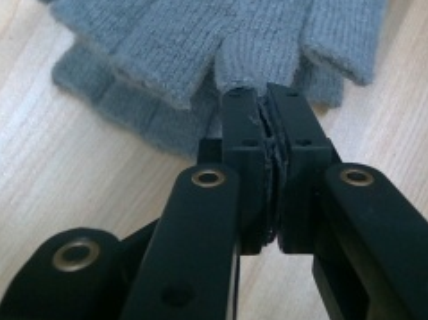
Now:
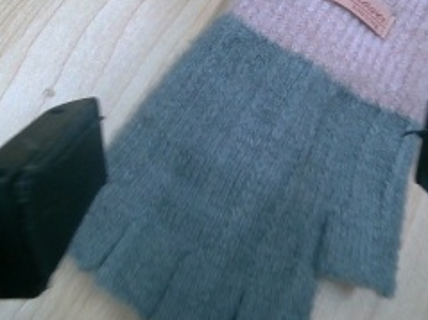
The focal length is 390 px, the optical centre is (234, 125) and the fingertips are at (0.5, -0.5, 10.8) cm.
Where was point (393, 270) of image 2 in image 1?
[371, 62]
